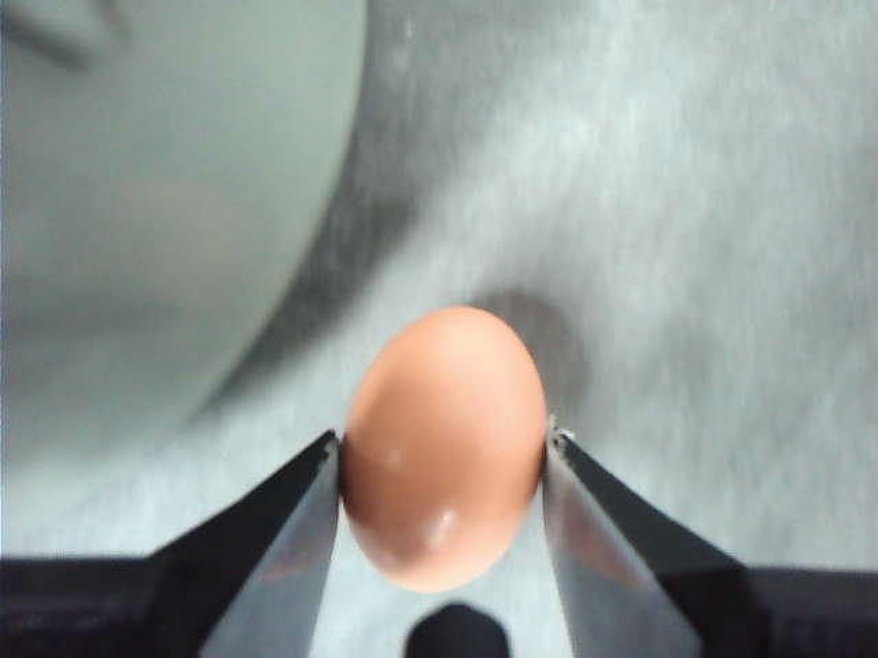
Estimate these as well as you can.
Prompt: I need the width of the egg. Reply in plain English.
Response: I'd put it at 3.9cm.

